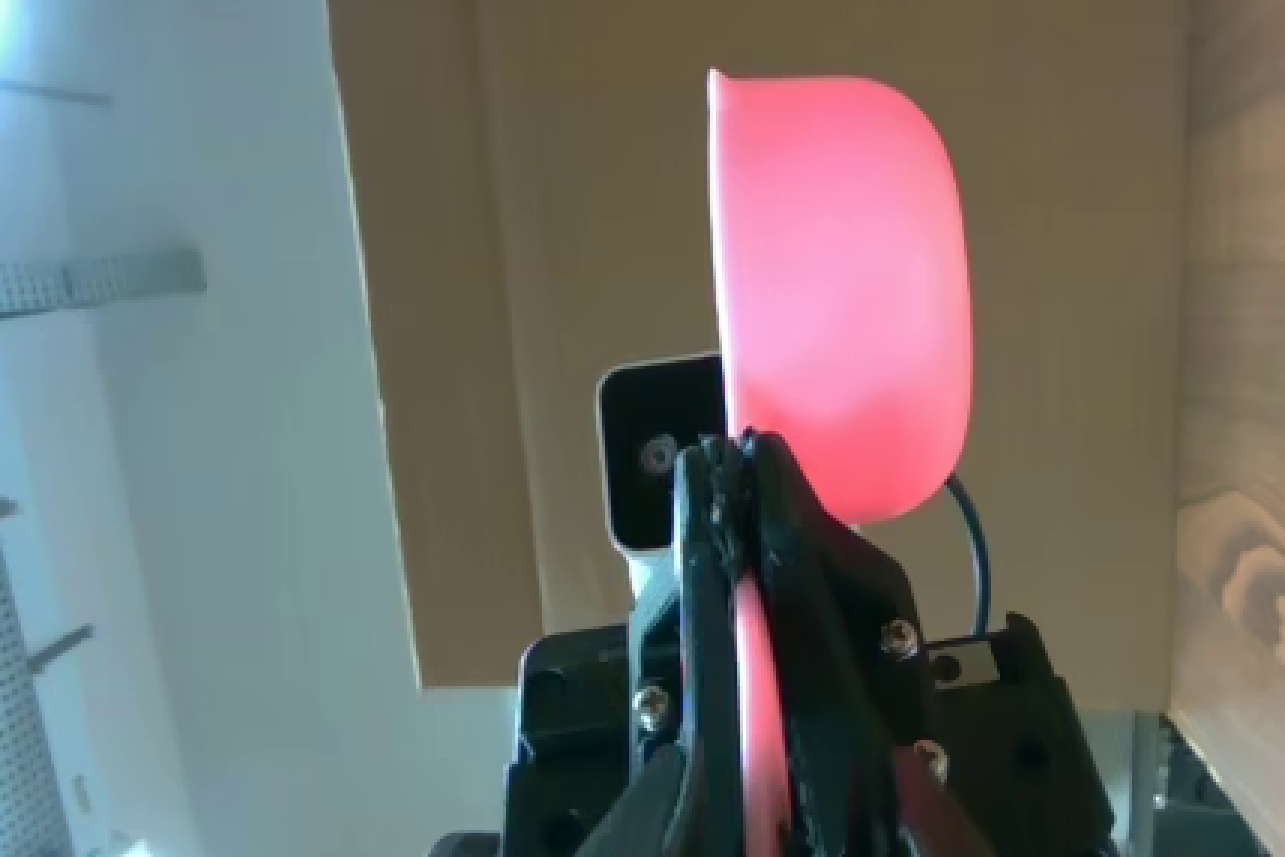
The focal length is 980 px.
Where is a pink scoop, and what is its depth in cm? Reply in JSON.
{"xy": [843, 295], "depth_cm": 12.9}
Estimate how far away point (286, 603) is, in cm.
242.3
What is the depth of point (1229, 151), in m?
0.718
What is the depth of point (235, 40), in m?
2.145
